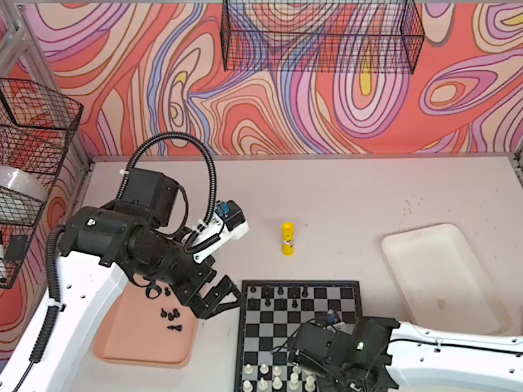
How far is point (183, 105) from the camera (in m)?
1.15
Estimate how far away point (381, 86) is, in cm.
113.2
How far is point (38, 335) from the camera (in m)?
0.43
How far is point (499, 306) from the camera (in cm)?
93.1
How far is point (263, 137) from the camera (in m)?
1.24
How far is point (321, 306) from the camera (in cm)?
94.8
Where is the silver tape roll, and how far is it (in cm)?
(15, 179), 74.8 cm
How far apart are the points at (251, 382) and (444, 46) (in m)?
0.83
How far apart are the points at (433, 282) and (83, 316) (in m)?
0.75
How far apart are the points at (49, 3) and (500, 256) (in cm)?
111.0
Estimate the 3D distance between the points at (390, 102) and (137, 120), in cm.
64.5
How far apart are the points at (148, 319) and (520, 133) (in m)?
1.05
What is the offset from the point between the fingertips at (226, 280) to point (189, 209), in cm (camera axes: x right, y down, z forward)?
-3.7, -11.3, -10.1
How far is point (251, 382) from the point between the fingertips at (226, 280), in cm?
22.9
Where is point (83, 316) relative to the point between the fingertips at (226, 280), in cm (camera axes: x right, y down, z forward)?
-10.3, -1.2, -27.7
